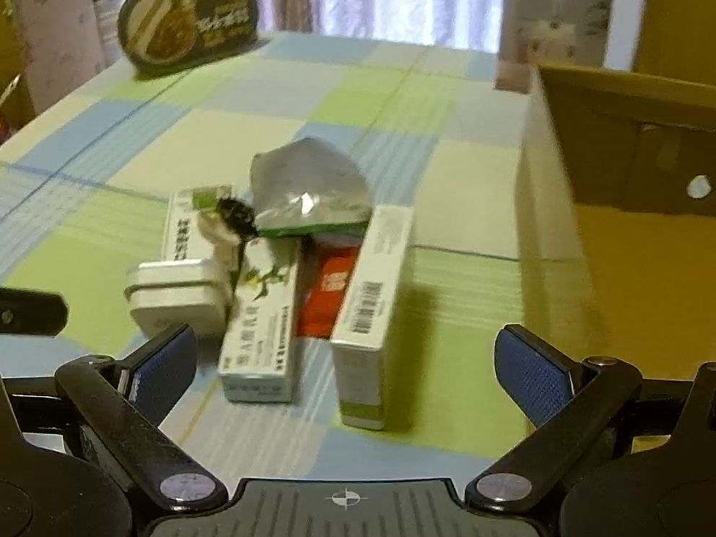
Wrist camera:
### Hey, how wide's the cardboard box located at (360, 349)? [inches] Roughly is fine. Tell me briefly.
It's about 1 inch across.

